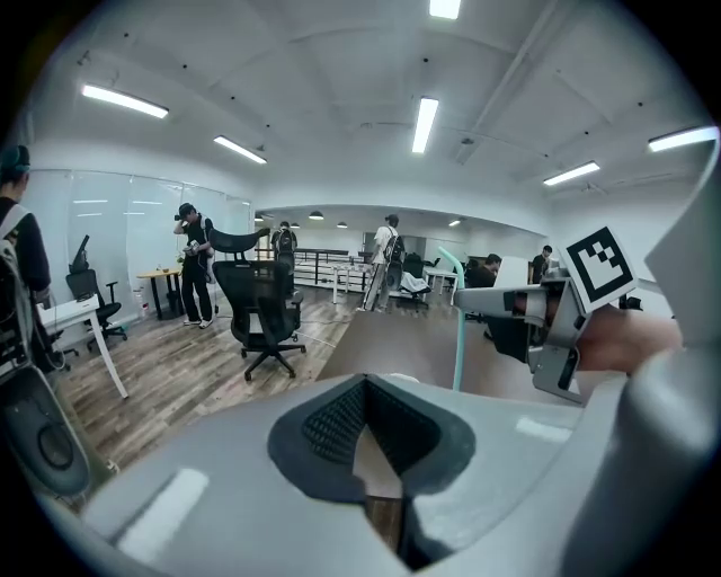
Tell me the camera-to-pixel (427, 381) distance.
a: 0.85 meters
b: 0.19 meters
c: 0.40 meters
c: 0.40 meters
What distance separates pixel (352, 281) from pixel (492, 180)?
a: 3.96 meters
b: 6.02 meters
a: 3.96 meters
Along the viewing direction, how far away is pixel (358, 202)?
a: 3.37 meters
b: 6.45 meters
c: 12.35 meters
a: 3.37 meters
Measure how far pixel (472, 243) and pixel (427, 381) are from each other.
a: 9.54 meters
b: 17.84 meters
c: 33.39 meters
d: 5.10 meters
d: 5.10 meters
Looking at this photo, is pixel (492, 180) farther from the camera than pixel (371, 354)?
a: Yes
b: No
a: Yes
